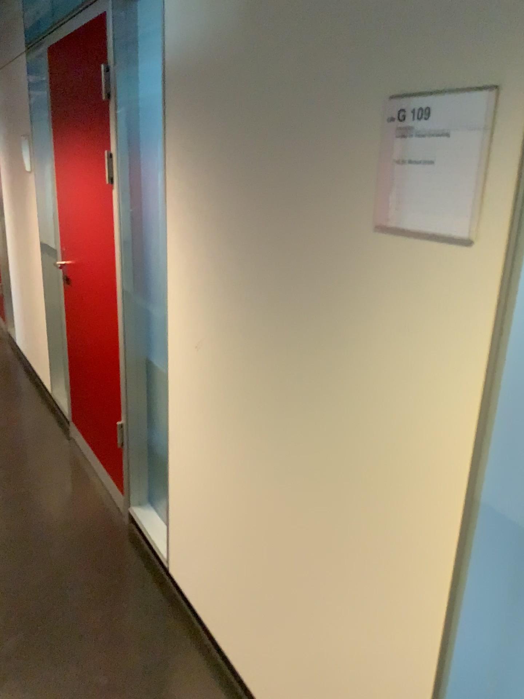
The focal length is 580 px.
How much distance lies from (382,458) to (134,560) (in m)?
1.65

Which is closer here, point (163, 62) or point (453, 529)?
point (453, 529)

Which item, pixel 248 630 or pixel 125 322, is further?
pixel 125 322

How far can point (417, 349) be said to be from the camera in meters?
0.99

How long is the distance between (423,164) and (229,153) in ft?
2.19

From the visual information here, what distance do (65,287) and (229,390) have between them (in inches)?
76.2

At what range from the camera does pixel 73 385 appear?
303cm

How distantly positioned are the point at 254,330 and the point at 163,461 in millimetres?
1168

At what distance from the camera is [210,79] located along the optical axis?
1.51 meters

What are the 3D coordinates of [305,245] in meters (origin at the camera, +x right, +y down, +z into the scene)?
(0.10, -0.20, 1.23)

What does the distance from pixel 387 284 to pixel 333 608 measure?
2.49 ft

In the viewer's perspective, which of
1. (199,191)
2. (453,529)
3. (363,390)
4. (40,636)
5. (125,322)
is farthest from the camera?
(125,322)

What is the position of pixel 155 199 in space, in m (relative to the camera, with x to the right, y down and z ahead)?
(-0.40, -0.55, 2.20)

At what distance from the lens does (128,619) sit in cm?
208

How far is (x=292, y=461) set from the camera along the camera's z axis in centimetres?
138

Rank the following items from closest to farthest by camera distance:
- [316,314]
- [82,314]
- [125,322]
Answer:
[316,314] → [125,322] → [82,314]

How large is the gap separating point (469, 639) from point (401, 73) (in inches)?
37.5

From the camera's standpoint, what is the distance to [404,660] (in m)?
1.11

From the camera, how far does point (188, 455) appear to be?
6.34 feet

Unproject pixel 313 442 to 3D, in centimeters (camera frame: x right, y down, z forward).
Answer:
(12, 23, 129)

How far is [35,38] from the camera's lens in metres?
3.10

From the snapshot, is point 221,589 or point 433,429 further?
point 221,589

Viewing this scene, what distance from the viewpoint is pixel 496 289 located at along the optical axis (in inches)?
32.8
